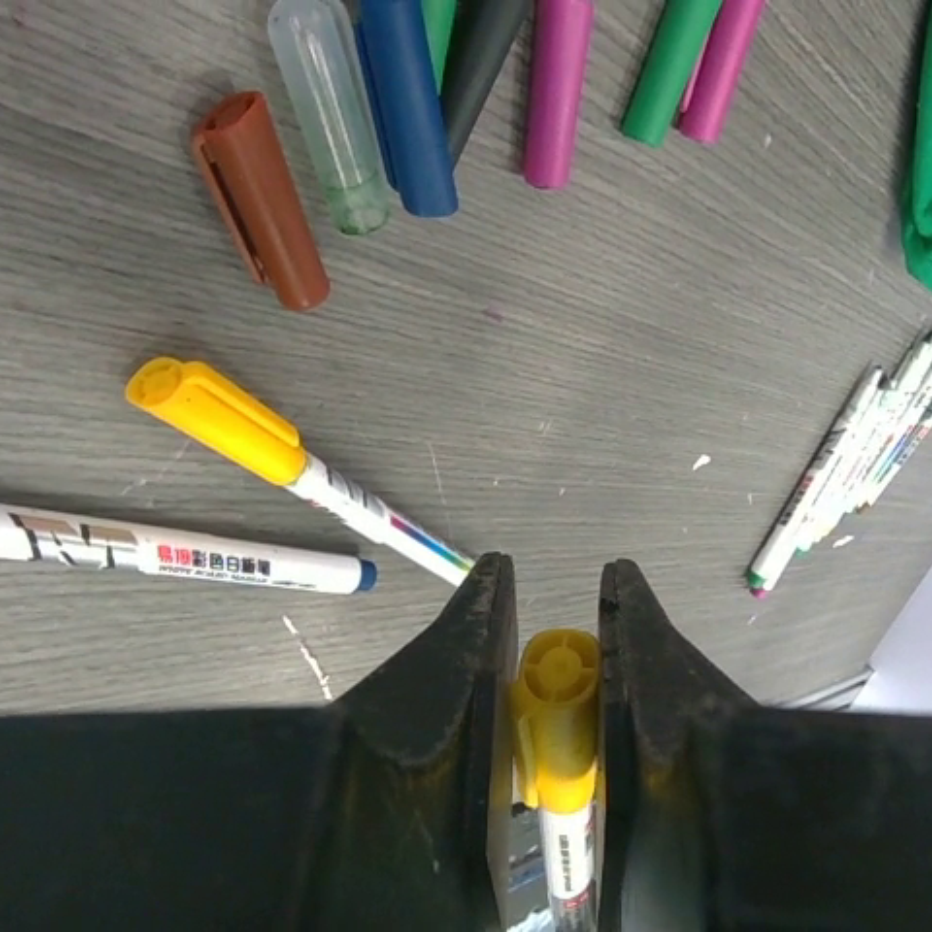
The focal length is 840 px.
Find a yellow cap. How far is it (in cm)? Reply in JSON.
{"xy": [183, 393], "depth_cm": 16.1}
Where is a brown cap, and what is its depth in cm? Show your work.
Location: (233, 136)
Endpoints: (220, 102), (293, 309)
Size in pixels = √((293 - 220)² + (309 - 102)²) = 219 px
True size ≈ 4.0 cm
Depth = focal length × true size / size in pixels = 840 × 4.0 / 219 = 15.3 cm
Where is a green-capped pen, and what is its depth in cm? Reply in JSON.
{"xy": [668, 53], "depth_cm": 20.4}
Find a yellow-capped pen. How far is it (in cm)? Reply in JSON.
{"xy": [560, 668], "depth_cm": 13.6}
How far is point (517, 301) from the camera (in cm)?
22.5
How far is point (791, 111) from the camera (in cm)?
26.3
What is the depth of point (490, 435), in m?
0.25
